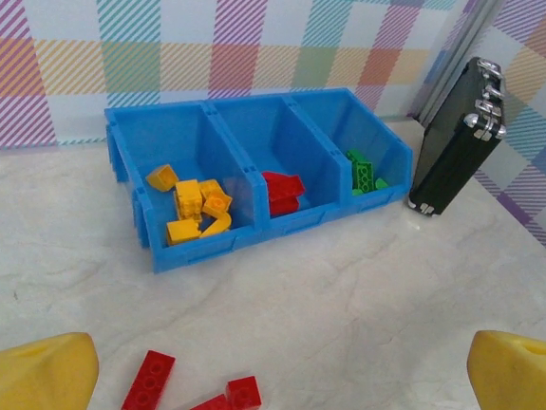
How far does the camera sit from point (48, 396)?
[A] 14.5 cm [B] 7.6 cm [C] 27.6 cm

B

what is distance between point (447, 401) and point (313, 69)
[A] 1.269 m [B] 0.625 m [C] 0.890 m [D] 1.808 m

B

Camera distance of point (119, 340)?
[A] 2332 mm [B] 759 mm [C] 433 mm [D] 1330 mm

C

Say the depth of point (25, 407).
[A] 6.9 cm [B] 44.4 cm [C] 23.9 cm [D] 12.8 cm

A

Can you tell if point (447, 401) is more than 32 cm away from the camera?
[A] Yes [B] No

A

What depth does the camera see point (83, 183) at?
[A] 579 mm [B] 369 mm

A

